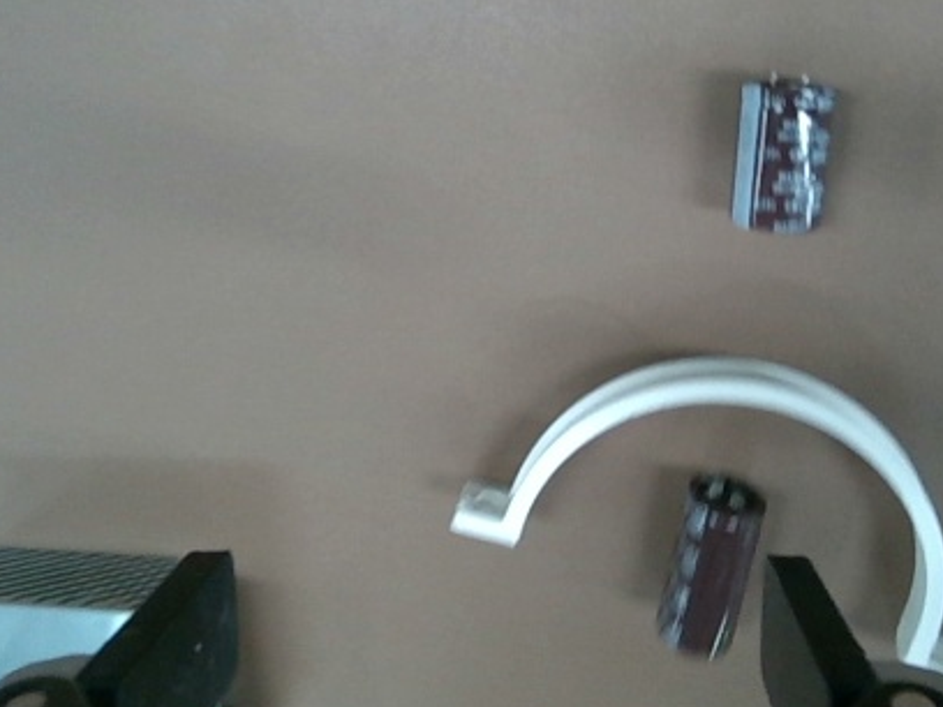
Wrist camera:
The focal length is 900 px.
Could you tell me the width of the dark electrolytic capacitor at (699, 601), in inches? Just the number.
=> 1.1
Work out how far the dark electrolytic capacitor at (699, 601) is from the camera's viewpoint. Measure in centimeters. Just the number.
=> 32.7
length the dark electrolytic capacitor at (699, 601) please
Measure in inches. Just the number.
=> 2.6
